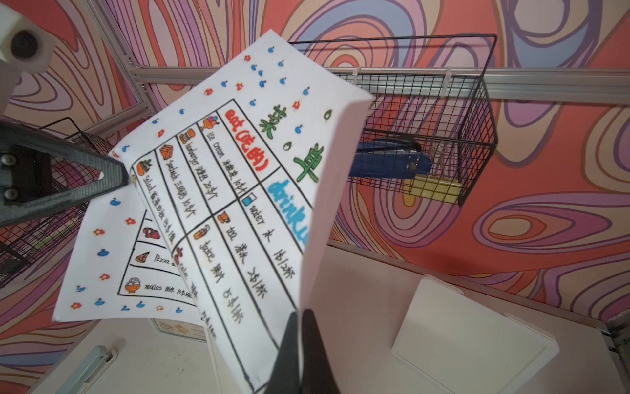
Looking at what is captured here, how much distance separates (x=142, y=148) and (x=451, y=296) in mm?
450

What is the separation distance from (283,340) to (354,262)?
23.64 inches

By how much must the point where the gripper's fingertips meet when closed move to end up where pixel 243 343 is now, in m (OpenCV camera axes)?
(-0.031, 0.017, 0.014)

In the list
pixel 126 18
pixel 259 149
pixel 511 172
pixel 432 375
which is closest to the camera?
pixel 259 149

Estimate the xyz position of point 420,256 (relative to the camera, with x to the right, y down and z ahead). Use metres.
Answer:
(0.327, 0.157, 0.618)

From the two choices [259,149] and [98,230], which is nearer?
[259,149]

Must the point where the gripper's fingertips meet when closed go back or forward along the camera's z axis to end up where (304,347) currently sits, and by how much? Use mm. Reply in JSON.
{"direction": "back", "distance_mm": 23}

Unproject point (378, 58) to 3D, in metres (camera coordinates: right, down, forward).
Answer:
(0.130, -0.228, 0.388)

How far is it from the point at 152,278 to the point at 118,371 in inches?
20.53

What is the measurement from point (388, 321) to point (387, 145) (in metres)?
0.406

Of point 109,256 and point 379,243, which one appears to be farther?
point 379,243

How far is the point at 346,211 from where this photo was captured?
0.650 metres

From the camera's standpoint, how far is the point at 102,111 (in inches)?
22.92

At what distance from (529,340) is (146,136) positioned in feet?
1.674

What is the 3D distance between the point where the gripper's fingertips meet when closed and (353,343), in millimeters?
493

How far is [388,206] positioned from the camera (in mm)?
574

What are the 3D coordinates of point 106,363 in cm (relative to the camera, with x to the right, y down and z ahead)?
(-46.6, 36.6, 51.8)

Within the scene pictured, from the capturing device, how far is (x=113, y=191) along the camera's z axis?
185 mm

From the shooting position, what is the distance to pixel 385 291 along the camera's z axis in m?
0.574

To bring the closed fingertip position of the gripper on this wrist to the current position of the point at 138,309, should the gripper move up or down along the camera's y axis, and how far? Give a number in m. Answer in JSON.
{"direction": "down", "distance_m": 0.045}

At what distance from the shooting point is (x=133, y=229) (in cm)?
19.4

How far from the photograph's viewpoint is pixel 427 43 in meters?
0.348

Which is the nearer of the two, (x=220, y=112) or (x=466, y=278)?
(x=220, y=112)

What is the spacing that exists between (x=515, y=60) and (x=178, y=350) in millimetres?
825

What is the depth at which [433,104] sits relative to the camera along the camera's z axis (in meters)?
0.392

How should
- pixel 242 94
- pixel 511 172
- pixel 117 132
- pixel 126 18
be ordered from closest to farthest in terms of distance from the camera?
pixel 242 94 < pixel 511 172 < pixel 126 18 < pixel 117 132

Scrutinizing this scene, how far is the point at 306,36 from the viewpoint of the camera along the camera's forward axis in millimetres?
412
